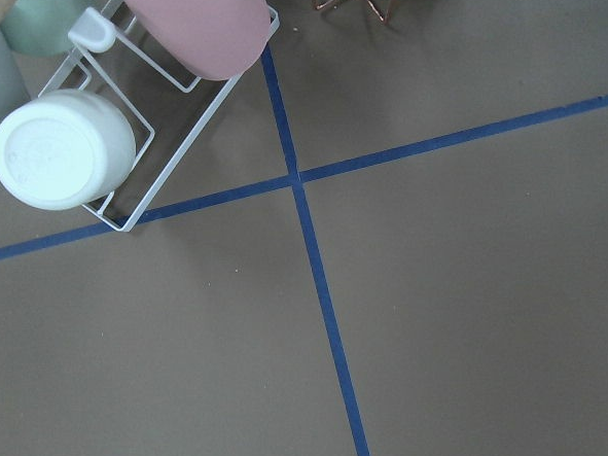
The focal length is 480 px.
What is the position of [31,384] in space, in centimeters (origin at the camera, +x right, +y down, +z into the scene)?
(-23.4, 13.5, 40.8)

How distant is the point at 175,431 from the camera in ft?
1.313

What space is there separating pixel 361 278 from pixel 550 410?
187 millimetres

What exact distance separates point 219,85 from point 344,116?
11.1cm

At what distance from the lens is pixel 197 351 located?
1.324 feet

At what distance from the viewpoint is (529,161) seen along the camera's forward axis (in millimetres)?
402

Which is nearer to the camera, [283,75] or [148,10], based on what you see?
[148,10]

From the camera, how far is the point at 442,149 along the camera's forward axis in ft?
1.332

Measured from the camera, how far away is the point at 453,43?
0.411 metres

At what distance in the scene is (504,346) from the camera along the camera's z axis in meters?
0.393

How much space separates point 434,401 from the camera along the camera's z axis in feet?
1.289

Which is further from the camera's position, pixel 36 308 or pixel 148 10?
pixel 36 308

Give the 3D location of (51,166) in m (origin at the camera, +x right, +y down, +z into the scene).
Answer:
(-0.135, -0.033, 0.257)

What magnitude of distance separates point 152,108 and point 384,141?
20.2 centimetres

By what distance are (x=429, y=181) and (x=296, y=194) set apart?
0.112 metres

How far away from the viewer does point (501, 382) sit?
39.2 cm

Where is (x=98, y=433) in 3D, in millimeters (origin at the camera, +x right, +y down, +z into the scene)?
(-175, 175, 403)

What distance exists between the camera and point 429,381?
1.293 feet

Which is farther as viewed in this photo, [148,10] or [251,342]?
[251,342]

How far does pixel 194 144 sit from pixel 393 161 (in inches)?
6.74
